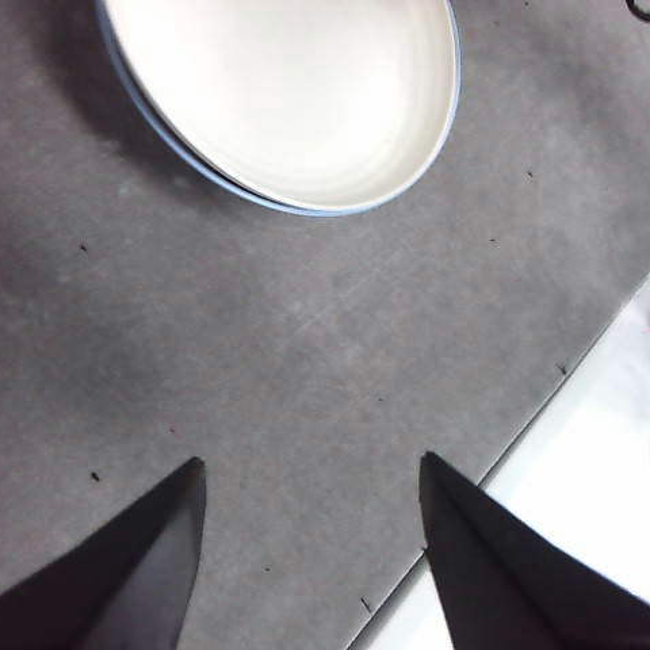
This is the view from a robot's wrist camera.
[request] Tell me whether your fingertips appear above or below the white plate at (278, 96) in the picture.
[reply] below
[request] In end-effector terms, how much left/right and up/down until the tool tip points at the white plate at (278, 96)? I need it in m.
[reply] left by 0.023 / up by 0.070
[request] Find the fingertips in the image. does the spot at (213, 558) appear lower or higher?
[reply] lower
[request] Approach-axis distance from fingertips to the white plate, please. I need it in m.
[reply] 0.291
